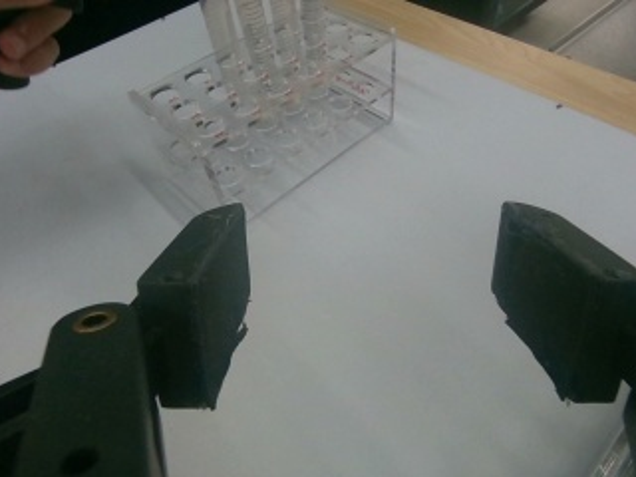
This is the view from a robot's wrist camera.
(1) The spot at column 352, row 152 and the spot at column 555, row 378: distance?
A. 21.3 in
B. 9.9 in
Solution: B
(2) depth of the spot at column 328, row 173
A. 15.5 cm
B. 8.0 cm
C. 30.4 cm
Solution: C
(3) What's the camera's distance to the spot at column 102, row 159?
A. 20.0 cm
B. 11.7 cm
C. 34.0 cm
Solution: C
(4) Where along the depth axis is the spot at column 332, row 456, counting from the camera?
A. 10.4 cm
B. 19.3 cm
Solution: B
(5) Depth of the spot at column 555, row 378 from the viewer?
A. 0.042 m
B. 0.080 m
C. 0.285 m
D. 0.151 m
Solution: B
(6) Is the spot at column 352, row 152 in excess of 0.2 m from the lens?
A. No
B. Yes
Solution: B
